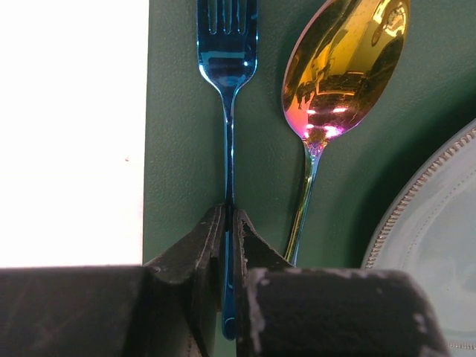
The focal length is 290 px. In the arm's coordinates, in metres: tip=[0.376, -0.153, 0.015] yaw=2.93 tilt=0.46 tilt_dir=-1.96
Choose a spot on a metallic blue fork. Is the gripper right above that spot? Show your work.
Metallic blue fork: pixel (227, 36)
Where the gripper would land: (232, 211)
Error right in the image ~ -0.001 m
Error up in the image ~ 0.081 m
Image right, in the arm's axes = (cos(yaw), sin(yaw)) = (cos(2.93), sin(2.93)) = (-0.978, 0.210)
Image up, in the arm's axes = (-sin(yaw), cos(yaw)) = (-0.210, -0.978)
Move = error right * image right + error up * image up = -0.001 * (-0.978, 0.210) + 0.081 * (-0.210, -0.978) = (-0.016, -0.079) m
Goal = tip + move = (0.376, -0.153) + (-0.016, -0.079) = (0.360, -0.232) m
Distance to move = sqrt((-0.016)**2 + (-0.079)**2) = 0.081 m
Lined up (within 0.02 m)? 0.081 >= 0.02, so no
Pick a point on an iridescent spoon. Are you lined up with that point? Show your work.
Iridescent spoon: pixel (347, 50)
Where the gripper would land: (232, 211)
Error right in the image ~ 0.039 m
Error up in the image ~ 0.077 m
Image right, in the arm's axes = (cos(yaw), sin(yaw)) = (cos(2.93), sin(2.93)) = (-0.978, 0.210)
Image up, in the arm's axes = (-sin(yaw), cos(yaw)) = (-0.210, -0.978)
Move = error right * image right + error up * image up = 0.039 * (-0.978, 0.210) + 0.077 * (-0.210, -0.978) = (-0.054, -0.067) m
Goal = tip + move = (0.376, -0.153) + (-0.054, -0.067) = (0.322, -0.220) m
Distance to move = sqrt((-0.054)**2 + (-0.067)**2) = 0.086 m
Lined up (within 0.02 m)? 0.086 >= 0.02, so no
